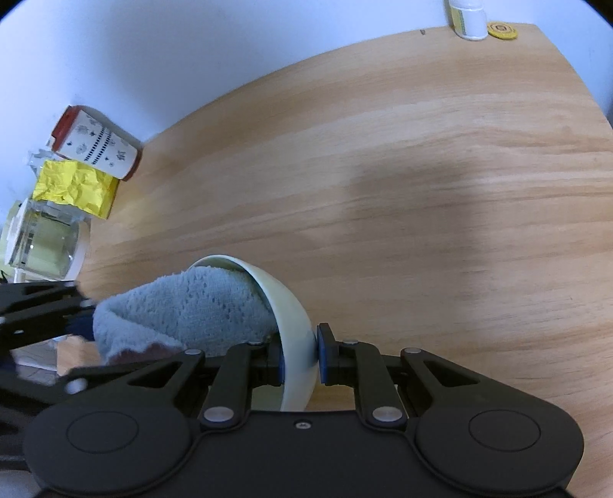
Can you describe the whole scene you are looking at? A black gripper is at the rim of a pale bowl with a greyish-blue cloth in it, over a wooden table. A patterned canister, a yellow crumpled packet and a clear container are at the left. A small white container and a round yellow item are near the far edge.
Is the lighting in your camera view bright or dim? Bright, with soft shadows.
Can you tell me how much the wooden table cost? No, I can't tell the table's price from a photo.
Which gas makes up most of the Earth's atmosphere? Nitrogen.
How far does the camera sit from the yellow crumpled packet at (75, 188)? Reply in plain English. Somewhere near 38.7 cm.
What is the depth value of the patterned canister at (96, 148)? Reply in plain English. Approximately 34.4 cm.
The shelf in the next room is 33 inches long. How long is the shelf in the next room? The shelf in the next room is 33 inches long.
